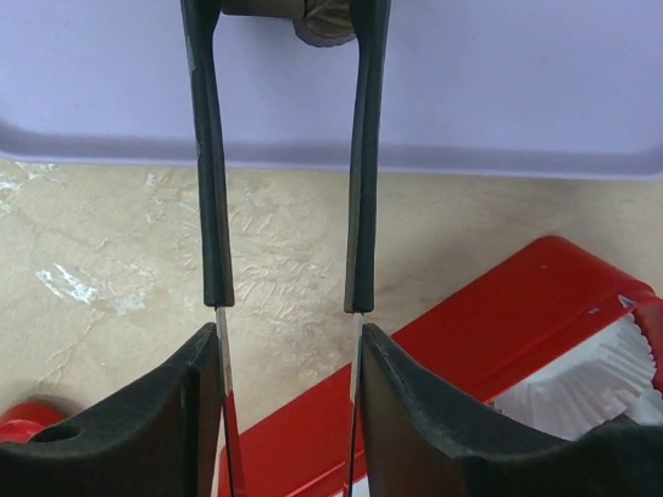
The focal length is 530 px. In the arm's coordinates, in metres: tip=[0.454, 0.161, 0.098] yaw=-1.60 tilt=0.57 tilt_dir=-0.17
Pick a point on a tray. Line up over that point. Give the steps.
Tray: pixel (568, 77)
Where the gripper would land: (276, 250)
Gap right in the image ≈ 0.117 m
Gap up in the image ≈ 0.069 m
Image right, in the arm's axes = (cos(yaw), sin(yaw)) = (cos(-1.60), sin(-1.60)) = (-0.029, -1.000)
Image up, in the arm's axes = (-sin(yaw), cos(yaw)) = (1.000, -0.029)
Move = gap right × image right + gap up × image up = 0.117 × (-0.029, -1.000) + 0.069 × (1.000, -0.029) = (0.066, -0.119) m
Goal = tip + move = (0.454, 0.161) + (0.066, -0.119) = (0.520, 0.042) m
Distance to move = √(0.066² + (-0.119)²) = 0.136 m
Lined up to begin with (within 0.02 m)? 0.136 ≥ 0.02, so no
